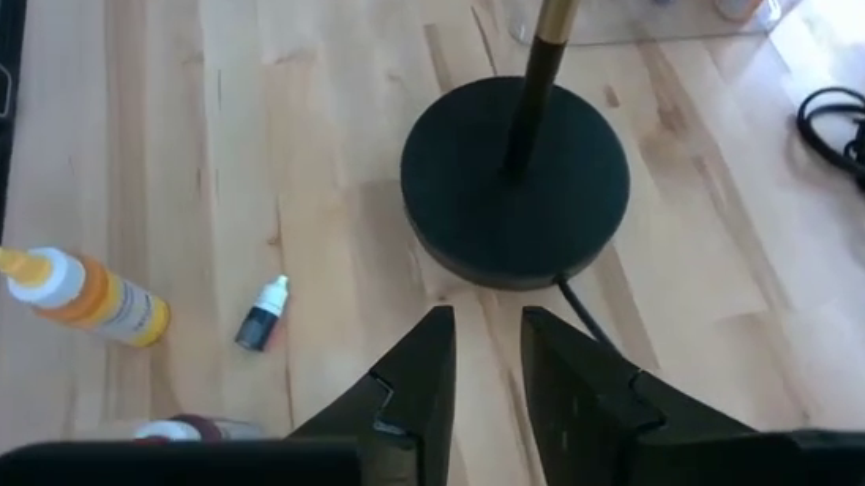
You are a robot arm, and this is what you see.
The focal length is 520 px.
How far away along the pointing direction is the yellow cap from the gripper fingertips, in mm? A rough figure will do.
117
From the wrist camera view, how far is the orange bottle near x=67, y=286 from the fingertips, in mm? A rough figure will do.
235
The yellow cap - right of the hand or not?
no
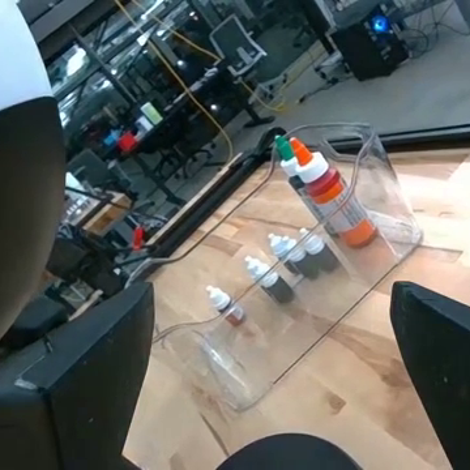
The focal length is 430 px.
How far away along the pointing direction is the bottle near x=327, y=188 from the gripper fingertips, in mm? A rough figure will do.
274
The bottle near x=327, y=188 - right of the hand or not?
yes
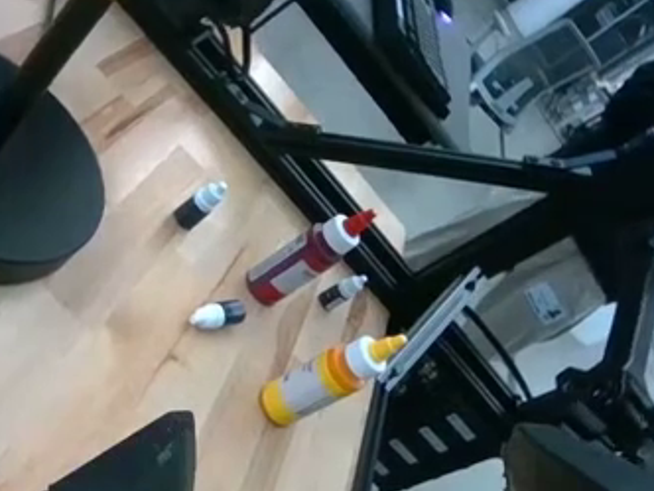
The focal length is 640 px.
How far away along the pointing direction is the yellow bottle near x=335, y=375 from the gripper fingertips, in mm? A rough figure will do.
300
